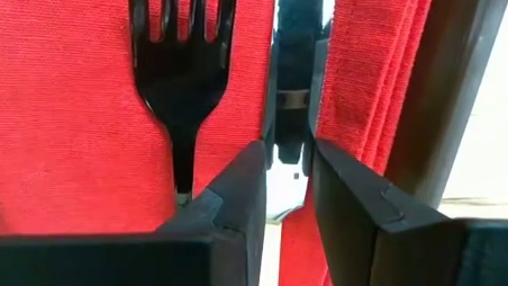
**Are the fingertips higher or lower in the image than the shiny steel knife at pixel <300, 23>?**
lower

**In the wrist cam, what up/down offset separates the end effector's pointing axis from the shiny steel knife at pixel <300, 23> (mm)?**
38 up

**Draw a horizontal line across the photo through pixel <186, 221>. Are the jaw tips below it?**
no

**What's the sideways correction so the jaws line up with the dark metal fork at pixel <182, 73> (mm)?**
30 left

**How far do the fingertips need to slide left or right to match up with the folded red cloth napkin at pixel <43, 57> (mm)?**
65 left

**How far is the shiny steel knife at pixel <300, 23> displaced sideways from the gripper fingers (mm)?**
3 right

